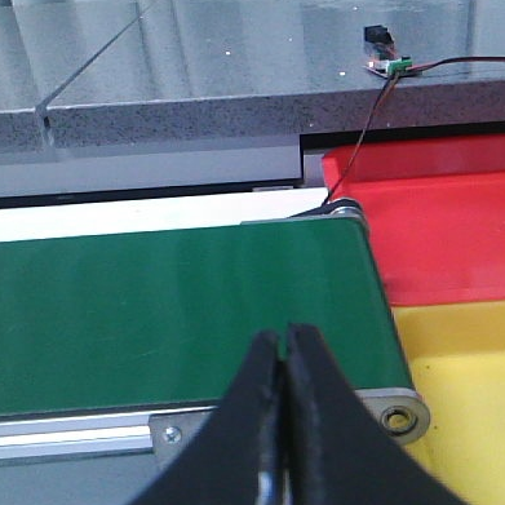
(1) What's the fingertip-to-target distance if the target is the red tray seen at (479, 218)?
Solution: The red tray lies roughly 43.9 cm from the fingertips.
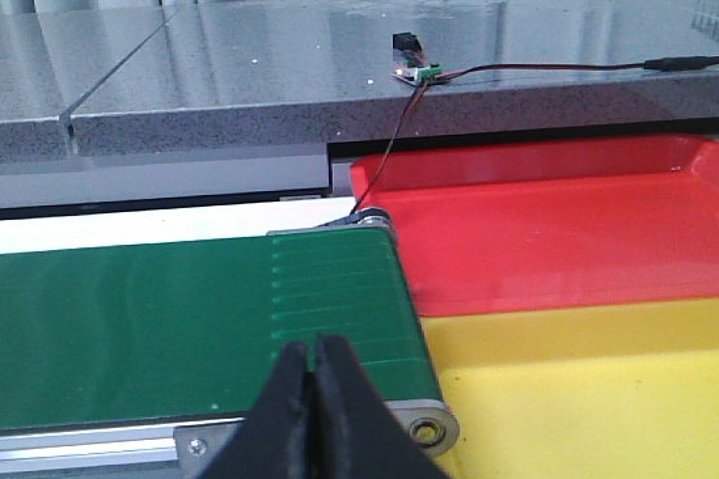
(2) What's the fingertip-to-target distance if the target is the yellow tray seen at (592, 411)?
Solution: The yellow tray lies roughly 27.9 cm from the fingertips.
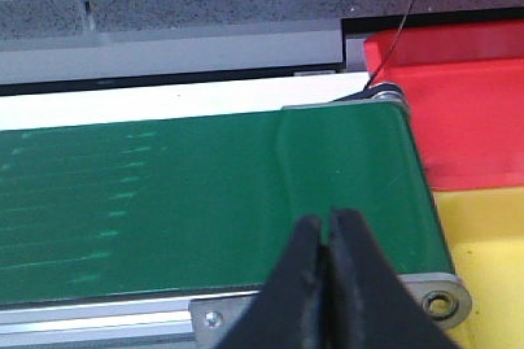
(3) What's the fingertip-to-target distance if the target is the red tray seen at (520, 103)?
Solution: The red tray lies roughly 43.9 cm from the fingertips.
